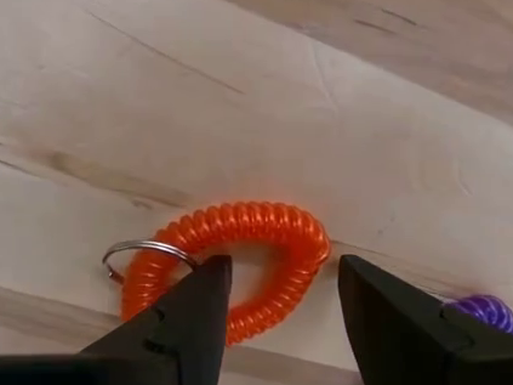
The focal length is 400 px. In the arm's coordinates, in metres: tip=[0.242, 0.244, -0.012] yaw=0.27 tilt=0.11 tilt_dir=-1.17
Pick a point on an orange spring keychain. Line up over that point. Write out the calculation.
Orange spring keychain: at (269, 220)
Going straight down, the gripper lands at: (287, 270)
Offset right in the picture ≈ -0.006 m
Offset up in the picture ≈ 0.020 m
Picture right, in the arm's axes = (cos(yaw), sin(yaw)) = (cos(0.27), sin(0.27)) = (0.964, 0.267)
Picture up, in the arm's axes = (-sin(yaw), cos(yaw)) = (-0.267, 0.964)
Move = offset right × picture right + offset up × picture up = -0.006 × (0.964, 0.267) + 0.020 × (-0.267, 0.964) = (-0.011, 0.018) m
New position = tip + move = (0.242, 0.244) + (-0.011, 0.018) = (0.231, 0.262) m
Distance to move = √((-0.011)² + 0.018²) = 0.021 m
Lined up to begin with (within 0.02 m)? 0.021 ≥ 0.02, so no
